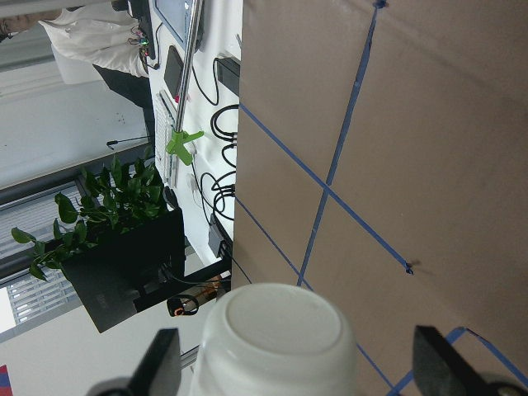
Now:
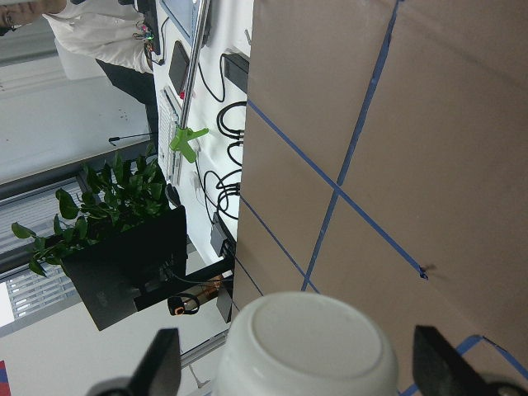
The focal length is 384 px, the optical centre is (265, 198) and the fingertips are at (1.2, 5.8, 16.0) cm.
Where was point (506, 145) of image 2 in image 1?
[481, 144]
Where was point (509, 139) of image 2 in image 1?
[483, 138]
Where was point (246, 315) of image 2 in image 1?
[221, 304]
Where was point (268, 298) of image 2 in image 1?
[242, 289]
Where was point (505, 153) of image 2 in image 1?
[479, 151]
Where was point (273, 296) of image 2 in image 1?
[248, 288]
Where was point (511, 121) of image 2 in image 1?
[484, 121]
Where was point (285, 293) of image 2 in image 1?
[258, 285]
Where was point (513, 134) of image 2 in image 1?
[486, 134]
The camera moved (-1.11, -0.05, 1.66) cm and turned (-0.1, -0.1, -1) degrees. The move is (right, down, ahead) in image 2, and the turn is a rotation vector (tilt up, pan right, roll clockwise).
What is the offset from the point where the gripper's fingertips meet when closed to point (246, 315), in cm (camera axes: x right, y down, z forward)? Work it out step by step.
In image 1: (221, 304)
Lens distortion: small
Corrected for the turn = (221, 304) rotated by (0.1, 0.1, 1) degrees = (220, 302)
Parallax in x = 220 - 246 = -26 px
Pixels from centre = 220 - 265 = -45 px
Depth = (focal length · move right - pixels from centre · move ahead) / parallax = (384 · (-1.11) - (-45) · 1.66) / (-26) = (-426.24 - (-74.7)) / (-26) = -351.54 / (-26) = 13.5 cm
Right of the camera = (x - centre x) · depth / focal length = (246 - 265) · 13.5 / 384 = -0.7 cm
Down from the camera = (y - centre y) · depth / focal length = (315 - 198) · 13.5 / 384 = 4.1 cm
From the fingertips = (right, down, depth) - fingertips = (-0.7, 4.1, 13.5) - (1.2, 5.8, 16.0) = (-1.9, -1.7, -2.5) cm
If I closed now, would that point be between the fingertips? no
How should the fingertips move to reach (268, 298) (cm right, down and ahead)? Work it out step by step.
In image 1: (242, 289)
Lens distortion: small
Corrected for the turn = (242, 289) rotated by (0.1, 0.1, 1) degrees = (241, 288)
Parallax in x = 241 - 268 = -27 px
Pixels from centre = 241 - 265 = -24 px
Depth = (focal length · move right - pixels from centre · move ahead) / parallax = (384 · (-1.11) - (-24) · 1.66) / (-27) = (-426.24 - (-39.84)) / (-27) = -386.4 / (-27) = 14.3 cm
Right of the camera = (x - centre x) · depth / focal length = (268 - 265) · 14.3 / 384 = 0.1 cm
Down from the camera = (y - centre y) · depth / focal length = (298 - 198) · 14.3 / 384 = 3.7 cm
From the fingertips = (right, down, depth) - fingertips = (0.1, 3.7, 14.3) - (1.2, 5.8, 16.0) = (-1.1, -2.1, -1.7) cm
If I closed now, would that point be between the fingertips? no
